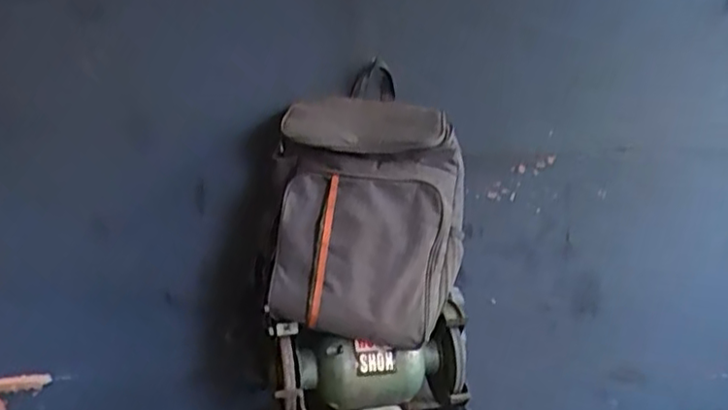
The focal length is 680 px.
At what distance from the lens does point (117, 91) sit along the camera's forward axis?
117.1 cm

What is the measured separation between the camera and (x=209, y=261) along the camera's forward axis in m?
1.14

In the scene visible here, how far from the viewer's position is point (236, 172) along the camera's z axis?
112.5 centimetres

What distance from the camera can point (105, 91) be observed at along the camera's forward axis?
1171 millimetres

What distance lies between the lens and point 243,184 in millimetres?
1111

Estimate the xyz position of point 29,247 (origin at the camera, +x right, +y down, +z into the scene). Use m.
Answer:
(-0.589, 0.074, 1.198)

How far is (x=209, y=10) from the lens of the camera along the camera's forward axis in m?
1.08

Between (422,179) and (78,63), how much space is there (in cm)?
62.3

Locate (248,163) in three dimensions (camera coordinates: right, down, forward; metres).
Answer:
(-0.190, -0.067, 1.112)

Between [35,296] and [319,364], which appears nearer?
[319,364]

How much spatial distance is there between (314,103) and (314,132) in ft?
0.18

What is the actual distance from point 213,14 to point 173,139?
0.23 m

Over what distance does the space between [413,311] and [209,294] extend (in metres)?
0.37

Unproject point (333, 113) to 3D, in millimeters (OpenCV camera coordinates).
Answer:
(-47, -141, 1045)

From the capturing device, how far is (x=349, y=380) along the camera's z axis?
39.40 inches

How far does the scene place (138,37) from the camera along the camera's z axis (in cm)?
113.4

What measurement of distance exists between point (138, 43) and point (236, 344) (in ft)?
1.72

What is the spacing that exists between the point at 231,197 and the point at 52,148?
0.34m

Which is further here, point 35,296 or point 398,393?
point 35,296

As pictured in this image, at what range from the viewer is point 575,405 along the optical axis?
3.964 feet

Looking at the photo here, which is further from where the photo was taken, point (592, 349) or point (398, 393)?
point (592, 349)
